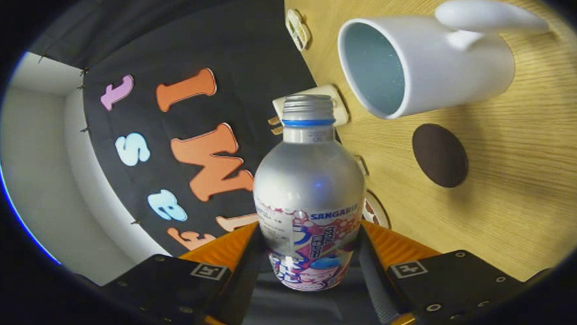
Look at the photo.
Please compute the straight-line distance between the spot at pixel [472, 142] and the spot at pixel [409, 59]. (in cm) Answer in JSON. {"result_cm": 14.6}
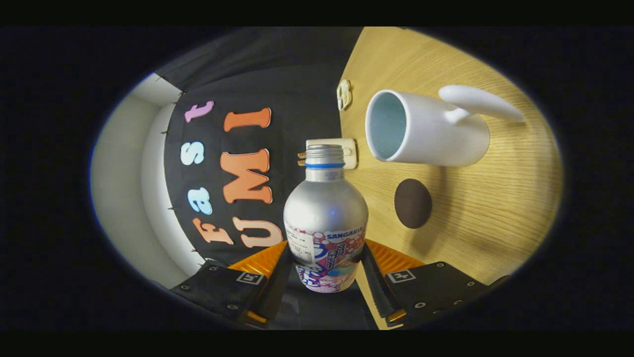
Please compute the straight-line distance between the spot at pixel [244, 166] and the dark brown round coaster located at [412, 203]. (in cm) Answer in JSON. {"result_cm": 85.8}
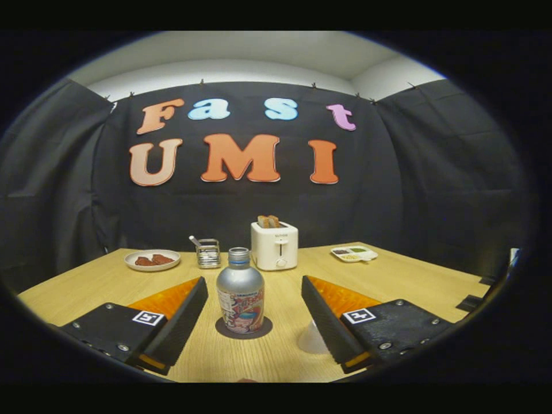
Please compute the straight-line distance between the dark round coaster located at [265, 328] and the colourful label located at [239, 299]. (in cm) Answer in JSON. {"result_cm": 11.4}
